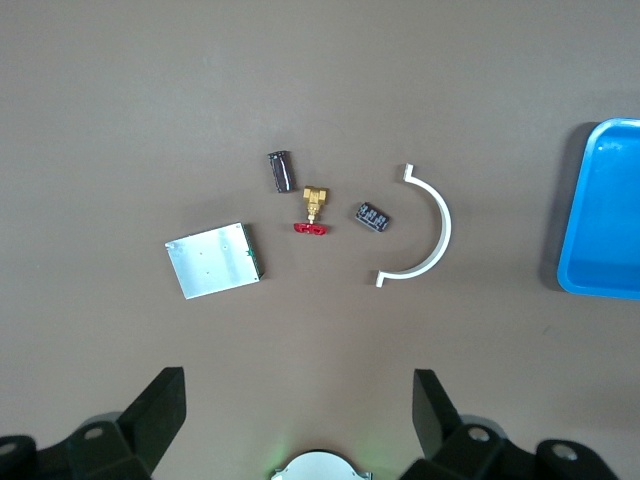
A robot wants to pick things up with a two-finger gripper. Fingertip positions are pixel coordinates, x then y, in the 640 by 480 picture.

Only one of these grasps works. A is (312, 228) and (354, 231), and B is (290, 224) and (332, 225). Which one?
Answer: B

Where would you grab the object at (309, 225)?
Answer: [[301, 208], [327, 210]]

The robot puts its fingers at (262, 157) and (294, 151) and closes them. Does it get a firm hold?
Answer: Yes

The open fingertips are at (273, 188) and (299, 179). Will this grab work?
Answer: Yes

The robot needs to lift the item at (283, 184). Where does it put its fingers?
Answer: [[269, 175], [296, 169]]

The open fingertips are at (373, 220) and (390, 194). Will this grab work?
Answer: No

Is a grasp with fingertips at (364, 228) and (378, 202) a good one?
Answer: Yes

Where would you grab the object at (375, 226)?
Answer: [[363, 229], [380, 202]]

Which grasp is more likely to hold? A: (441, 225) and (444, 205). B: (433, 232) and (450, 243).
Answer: B

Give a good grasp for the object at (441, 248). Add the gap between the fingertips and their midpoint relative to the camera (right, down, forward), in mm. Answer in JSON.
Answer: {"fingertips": [[432, 234], [452, 239]], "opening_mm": 32, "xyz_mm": [190, -12, 618]}

